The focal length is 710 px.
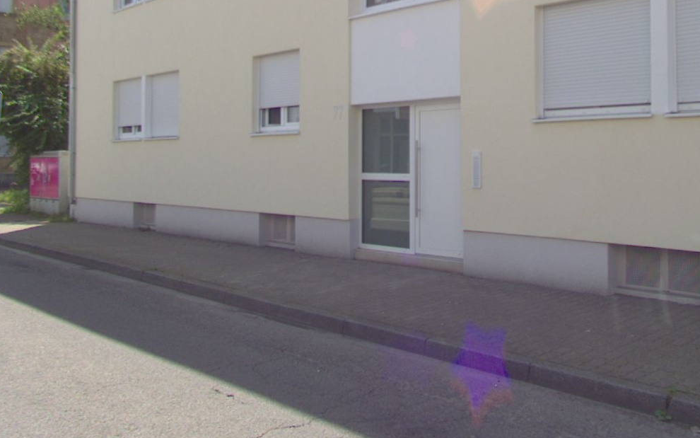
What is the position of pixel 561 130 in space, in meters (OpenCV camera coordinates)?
(2.32, -0.93, 7.52)

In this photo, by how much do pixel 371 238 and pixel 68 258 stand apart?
479cm

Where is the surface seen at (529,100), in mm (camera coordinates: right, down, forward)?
(2042, -1288, 7777)

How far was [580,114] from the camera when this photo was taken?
7.51 meters

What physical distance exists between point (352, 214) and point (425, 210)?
1.25 metres

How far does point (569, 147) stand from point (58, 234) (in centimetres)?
1154

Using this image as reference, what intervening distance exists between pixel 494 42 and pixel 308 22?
355cm

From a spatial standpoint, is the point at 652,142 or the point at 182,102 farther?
the point at 182,102

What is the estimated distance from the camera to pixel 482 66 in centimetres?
824

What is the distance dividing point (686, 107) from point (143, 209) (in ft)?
37.8

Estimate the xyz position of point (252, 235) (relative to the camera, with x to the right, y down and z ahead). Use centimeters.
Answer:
(-160, 25, 1202)

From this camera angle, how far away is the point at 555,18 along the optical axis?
7.61 m

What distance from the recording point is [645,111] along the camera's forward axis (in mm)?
6963

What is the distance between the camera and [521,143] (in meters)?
7.90

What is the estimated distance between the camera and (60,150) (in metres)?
19.0

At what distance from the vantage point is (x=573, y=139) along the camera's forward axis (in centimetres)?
741

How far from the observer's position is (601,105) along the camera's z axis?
7.27 m

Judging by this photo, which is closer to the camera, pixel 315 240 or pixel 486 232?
pixel 486 232

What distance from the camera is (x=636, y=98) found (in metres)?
6.96

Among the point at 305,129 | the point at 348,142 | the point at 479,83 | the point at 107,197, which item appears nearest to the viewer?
the point at 479,83

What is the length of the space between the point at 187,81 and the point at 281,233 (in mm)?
3678

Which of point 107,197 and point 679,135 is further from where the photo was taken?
point 107,197

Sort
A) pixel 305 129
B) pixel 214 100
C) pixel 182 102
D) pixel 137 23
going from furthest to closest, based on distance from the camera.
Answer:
pixel 137 23, pixel 182 102, pixel 214 100, pixel 305 129
